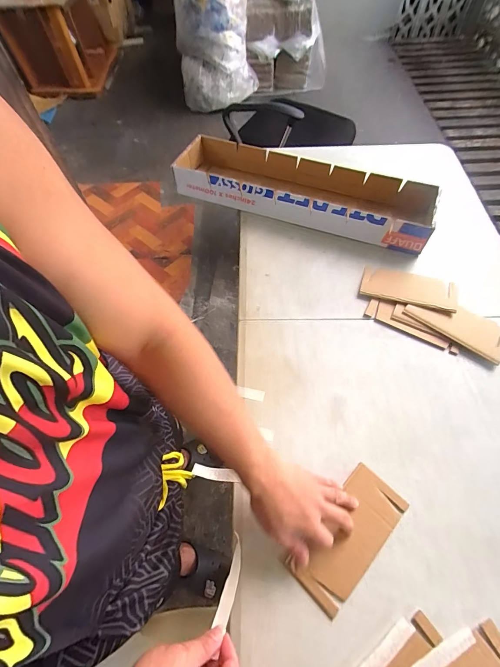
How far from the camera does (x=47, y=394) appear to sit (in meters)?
0.212

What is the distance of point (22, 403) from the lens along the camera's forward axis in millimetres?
192

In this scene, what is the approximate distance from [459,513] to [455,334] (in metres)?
0.308

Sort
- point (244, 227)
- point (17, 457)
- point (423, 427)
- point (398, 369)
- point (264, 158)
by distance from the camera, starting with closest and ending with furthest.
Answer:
point (17, 457)
point (423, 427)
point (398, 369)
point (244, 227)
point (264, 158)

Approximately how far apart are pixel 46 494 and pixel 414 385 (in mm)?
557

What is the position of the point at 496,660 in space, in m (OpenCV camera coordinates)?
(0.290, 0.385, 0.382)

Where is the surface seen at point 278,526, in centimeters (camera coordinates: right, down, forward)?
(3.5, 23.4, 39.3)

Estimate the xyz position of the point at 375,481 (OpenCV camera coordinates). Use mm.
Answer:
(191, 226, 493)

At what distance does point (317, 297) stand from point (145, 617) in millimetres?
577

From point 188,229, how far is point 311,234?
4.551 ft

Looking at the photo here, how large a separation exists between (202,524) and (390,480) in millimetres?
878

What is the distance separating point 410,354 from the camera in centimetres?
60.8

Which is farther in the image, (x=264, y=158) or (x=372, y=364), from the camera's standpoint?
(x=264, y=158)

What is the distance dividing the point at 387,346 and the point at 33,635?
600mm

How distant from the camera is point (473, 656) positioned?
15.13 inches

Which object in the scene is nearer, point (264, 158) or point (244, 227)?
point (244, 227)

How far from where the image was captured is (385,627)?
15.89 inches

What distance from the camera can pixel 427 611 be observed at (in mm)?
411

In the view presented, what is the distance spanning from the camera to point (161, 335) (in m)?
0.306

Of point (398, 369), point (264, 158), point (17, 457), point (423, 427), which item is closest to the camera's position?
point (17, 457)

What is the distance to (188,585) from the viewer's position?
1.007 metres

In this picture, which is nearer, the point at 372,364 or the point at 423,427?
the point at 423,427

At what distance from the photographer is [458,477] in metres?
0.497
